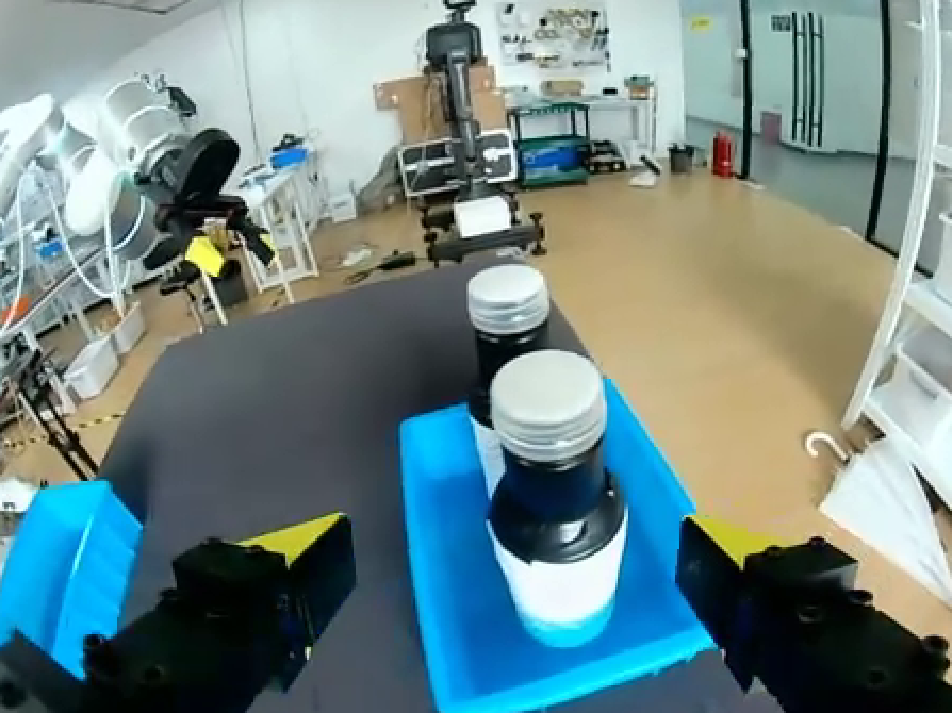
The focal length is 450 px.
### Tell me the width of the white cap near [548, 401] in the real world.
3.8 cm.

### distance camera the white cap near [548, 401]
14.6 cm.

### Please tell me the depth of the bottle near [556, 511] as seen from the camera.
16.8 cm.

